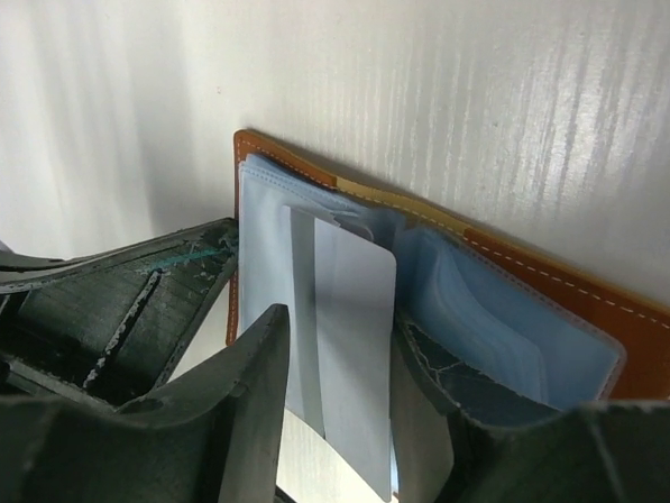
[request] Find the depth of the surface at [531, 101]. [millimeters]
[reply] about 107 mm
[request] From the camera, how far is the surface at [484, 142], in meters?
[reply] about 0.12 m
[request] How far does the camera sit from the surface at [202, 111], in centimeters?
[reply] about 20 cm
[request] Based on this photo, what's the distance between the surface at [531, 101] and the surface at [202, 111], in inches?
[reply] about 5 in
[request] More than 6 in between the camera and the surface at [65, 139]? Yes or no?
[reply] yes
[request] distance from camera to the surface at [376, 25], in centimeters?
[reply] about 13 cm
